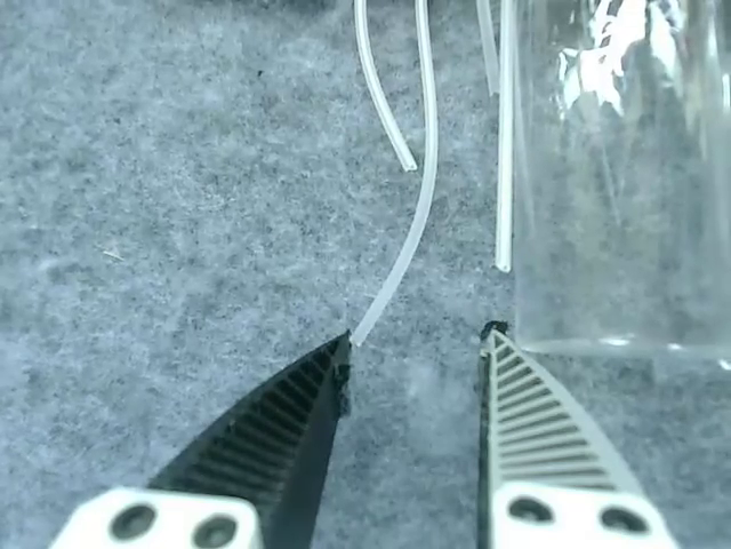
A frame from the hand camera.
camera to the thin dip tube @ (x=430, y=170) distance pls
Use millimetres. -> It's 136 mm away.
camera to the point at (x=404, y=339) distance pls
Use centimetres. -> 13.4 cm or so.
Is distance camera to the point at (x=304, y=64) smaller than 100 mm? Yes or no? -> No.
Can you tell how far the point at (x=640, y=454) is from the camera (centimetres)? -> I'd say 12.6 cm.
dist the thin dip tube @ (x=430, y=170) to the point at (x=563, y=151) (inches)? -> Estimated: 1.3 in.
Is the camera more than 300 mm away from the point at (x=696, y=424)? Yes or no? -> No.
